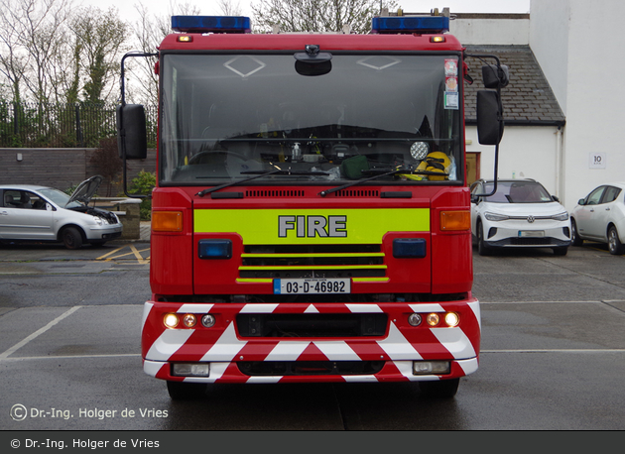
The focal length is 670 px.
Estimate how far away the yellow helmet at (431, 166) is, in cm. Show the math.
Endpoints: (415, 169), (450, 169)
Real span ≈ 23.3 cm
Span in the image = 450 − 415 = 35 px
Depth = focal length × real span ÷ span in the image = 670 × 23.3 ÷ 35 = 446.0 cm
